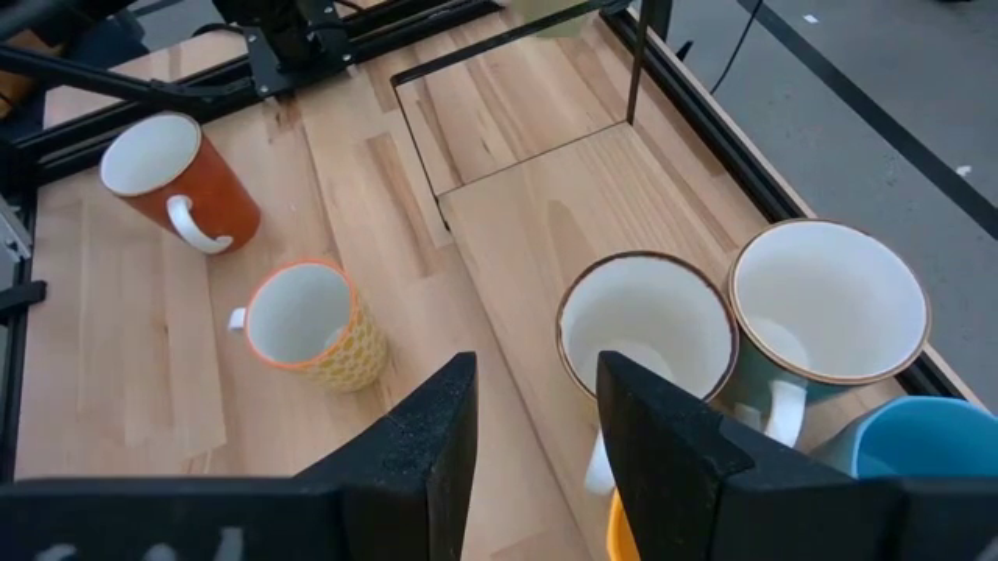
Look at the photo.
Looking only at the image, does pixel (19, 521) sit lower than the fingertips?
yes

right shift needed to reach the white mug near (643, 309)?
yes

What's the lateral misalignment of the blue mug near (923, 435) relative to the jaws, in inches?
8.9 in right

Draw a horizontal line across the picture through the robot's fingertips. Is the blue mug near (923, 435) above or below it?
below

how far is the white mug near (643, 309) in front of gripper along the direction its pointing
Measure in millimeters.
160 mm

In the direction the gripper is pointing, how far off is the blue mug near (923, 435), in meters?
0.134 m

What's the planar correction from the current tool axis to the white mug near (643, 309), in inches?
2.8 in right, 2.2 in down

